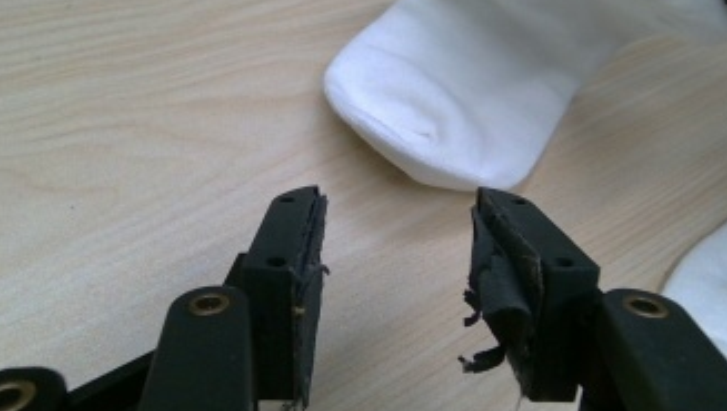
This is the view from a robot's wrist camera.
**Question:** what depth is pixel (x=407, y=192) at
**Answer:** ~0.16 m

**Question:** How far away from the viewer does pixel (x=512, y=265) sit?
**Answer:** ~0.08 m

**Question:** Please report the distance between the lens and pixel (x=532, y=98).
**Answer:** ~0.17 m

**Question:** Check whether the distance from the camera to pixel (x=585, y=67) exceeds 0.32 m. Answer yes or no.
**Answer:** No

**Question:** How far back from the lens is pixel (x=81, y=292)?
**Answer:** ~0.12 m

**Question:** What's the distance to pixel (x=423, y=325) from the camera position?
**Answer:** ~0.14 m

